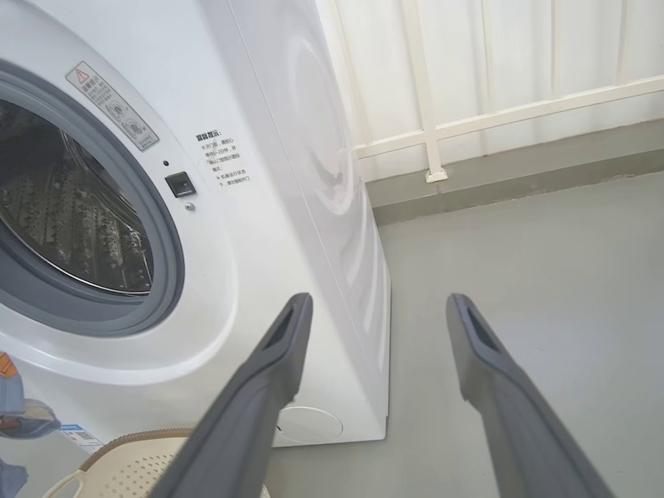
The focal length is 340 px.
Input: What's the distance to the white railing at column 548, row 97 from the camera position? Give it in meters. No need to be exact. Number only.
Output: 0.91
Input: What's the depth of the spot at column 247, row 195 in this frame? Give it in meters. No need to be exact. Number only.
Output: 0.31
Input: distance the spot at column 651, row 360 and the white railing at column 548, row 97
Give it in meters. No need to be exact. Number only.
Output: 0.78
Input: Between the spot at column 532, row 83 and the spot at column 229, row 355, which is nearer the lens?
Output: spot at column 229, row 355
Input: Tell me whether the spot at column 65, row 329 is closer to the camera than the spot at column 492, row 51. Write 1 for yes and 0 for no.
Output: 1
